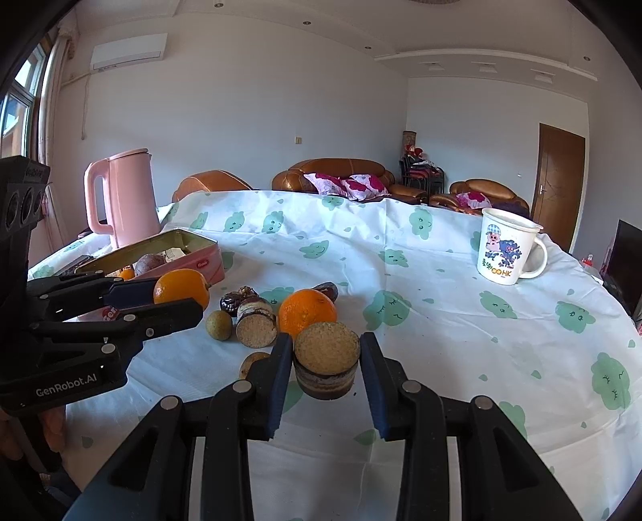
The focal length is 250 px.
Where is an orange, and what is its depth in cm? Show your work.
Location: (304, 308)
Endpoints: (278, 322), (330, 300)
Apparent span = √((330 − 278)² + (322 − 300)²) = 56 px
Actual span ≈ 4.5 cm
Depth = focal length × actual span ÷ apparent span = 250 × 4.5 ÷ 56 = 20.1 cm
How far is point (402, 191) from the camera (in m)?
3.341
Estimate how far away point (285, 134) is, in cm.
261.9
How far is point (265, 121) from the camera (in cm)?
239.0
